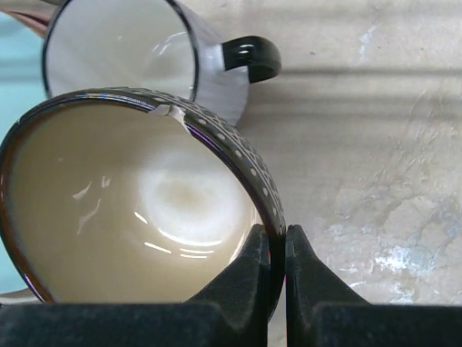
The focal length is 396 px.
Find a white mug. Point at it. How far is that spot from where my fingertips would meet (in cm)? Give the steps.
Where the fingertips would meet: at (278, 234), depth ≈ 15.0 cm
White mug: at (135, 45), depth ≈ 19.9 cm
Forward = object depth − fingertip depth = 19.9 − 15.0 = 4.9 cm
Right of the fingertips ≈ -7.3 cm
Down from the fingertips ≈ -9.0 cm
Distance = √(forward² + right² + down²) = √(4.9² + (-7.3)² + (-9.0)²) = 12.6 cm
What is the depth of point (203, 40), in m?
0.19
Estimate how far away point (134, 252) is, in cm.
17.8
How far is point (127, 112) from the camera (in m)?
0.14
